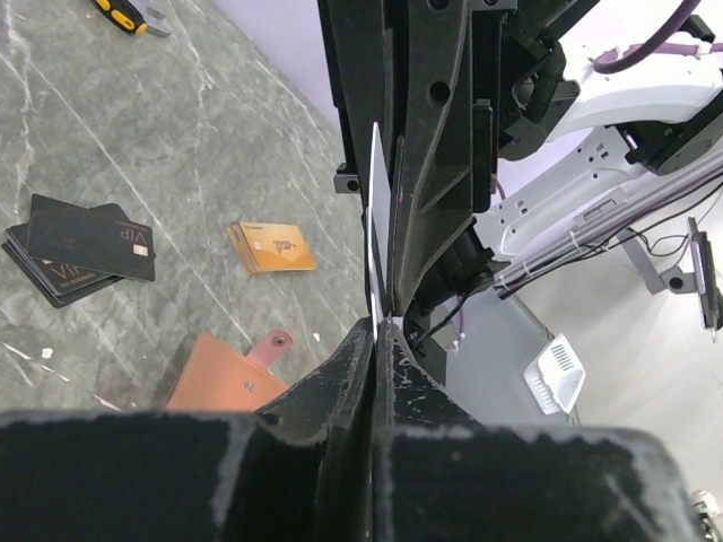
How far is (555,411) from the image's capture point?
2.743 feet

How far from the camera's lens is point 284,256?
0.521 metres

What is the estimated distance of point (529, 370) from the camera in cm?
86.6

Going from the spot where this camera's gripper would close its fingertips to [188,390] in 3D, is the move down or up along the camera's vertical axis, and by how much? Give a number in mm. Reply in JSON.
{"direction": "down", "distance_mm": 65}

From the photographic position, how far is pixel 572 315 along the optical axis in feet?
4.189

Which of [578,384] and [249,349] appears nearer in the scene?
[249,349]

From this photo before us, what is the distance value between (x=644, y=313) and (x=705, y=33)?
103.6 cm

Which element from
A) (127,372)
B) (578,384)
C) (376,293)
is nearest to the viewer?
(376,293)

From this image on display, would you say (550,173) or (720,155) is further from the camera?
(720,155)

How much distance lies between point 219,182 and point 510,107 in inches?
12.99

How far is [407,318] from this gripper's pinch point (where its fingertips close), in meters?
0.488

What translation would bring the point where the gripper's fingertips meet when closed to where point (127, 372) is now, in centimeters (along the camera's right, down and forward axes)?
(-16.5, 5.1, 19.6)

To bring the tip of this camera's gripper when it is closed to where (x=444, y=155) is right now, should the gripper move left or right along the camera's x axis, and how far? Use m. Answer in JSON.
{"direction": "right", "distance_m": 0.029}

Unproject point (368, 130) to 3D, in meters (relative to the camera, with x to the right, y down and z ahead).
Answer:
(0.003, -0.053, 0.184)

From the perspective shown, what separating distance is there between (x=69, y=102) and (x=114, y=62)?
92 mm

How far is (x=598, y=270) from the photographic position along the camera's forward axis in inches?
46.40

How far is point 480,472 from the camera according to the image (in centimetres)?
3.1

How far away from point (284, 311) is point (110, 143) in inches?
8.41

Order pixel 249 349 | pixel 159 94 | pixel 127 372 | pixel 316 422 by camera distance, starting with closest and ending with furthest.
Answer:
pixel 316 422, pixel 127 372, pixel 249 349, pixel 159 94

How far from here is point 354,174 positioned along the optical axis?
9.43 inches

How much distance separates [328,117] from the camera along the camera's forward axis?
826 millimetres

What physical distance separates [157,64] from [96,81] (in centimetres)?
9.8

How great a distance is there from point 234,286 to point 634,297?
1.137 m

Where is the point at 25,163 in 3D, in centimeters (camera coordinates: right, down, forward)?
(-24.4, -7.8, 37.3)

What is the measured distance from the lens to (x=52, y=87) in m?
0.428

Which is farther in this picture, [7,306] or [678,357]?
[678,357]

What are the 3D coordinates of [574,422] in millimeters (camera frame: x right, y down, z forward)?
(425, 304, 938)
